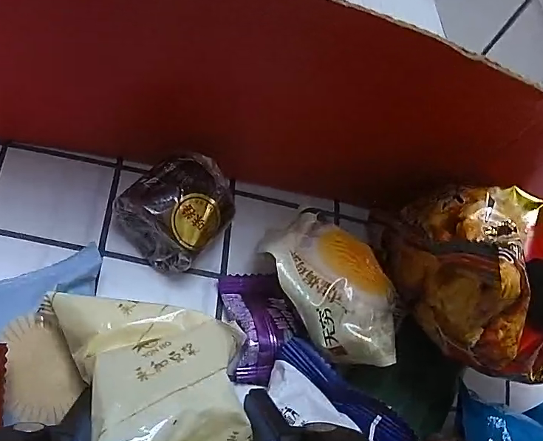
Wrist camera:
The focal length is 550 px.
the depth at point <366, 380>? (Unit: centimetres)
19.5 centimetres
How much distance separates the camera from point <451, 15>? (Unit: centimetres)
33.2 centimetres
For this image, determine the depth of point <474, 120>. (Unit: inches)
7.0 inches
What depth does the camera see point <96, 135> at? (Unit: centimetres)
20.0 centimetres
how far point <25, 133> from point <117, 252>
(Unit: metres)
0.059 metres
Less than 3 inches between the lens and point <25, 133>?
No
